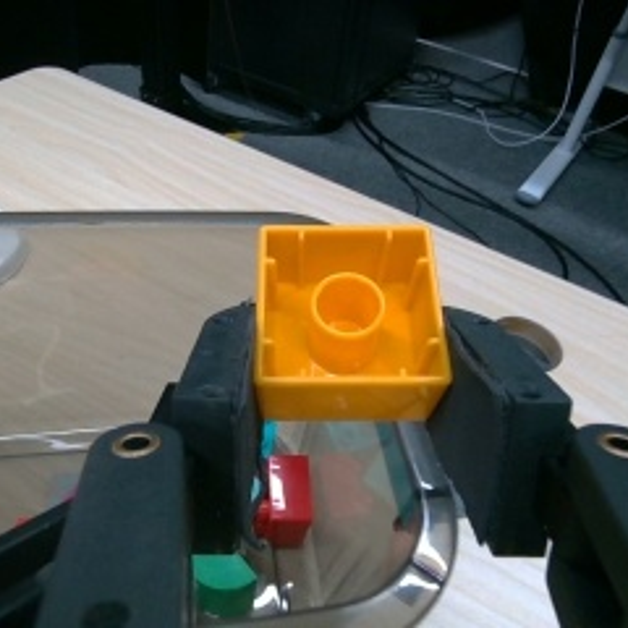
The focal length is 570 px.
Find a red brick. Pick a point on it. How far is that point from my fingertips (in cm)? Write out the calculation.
Where the fingertips would meet: pixel (341, 357), depth ≈ 11.2 cm
Red brick: pixel (283, 501), depth ≈ 25.0 cm
Ahead = object depth − fingertip depth = 25.0 − 11.2 = 13.8 cm
Right of the fingertips ≈ -1.4 cm
Down from the fingertips ≈ 7.4 cm
Total distance = √(ahead² + right² + down²) = √(13.8² + (-1.4)² + 7.4²) = 15.7 cm
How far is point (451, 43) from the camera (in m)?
2.20
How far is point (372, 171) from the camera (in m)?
1.70
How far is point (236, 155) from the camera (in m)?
0.51
